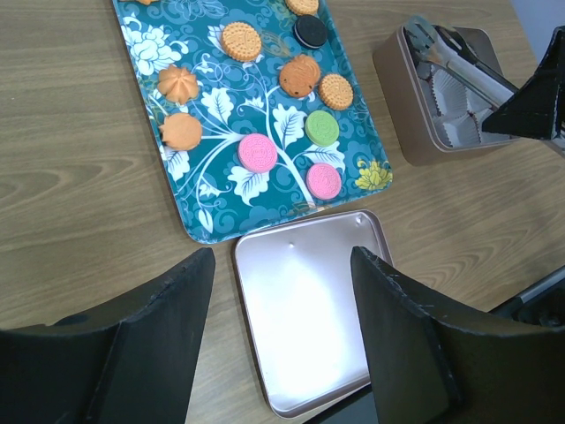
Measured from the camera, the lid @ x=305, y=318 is 365 mm away.
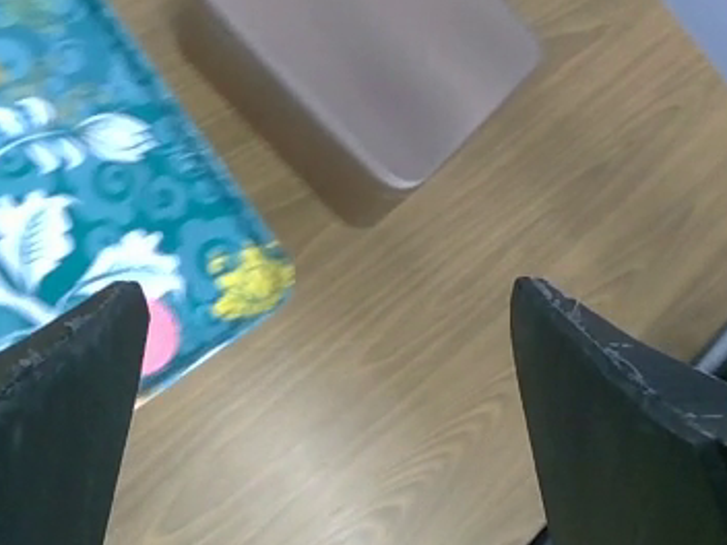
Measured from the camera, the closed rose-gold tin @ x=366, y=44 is 487 mm away.
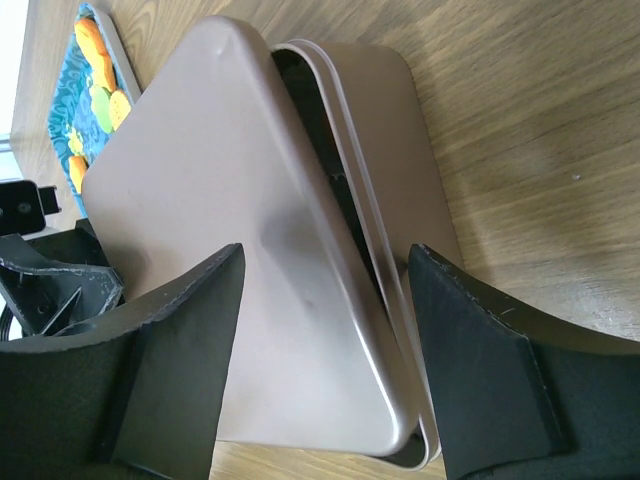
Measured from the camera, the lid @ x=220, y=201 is 171 mm away.
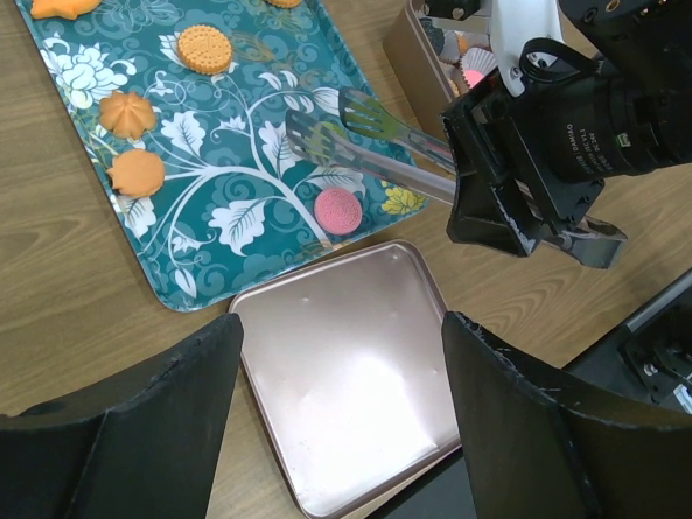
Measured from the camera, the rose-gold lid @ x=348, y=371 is 369 mm away.
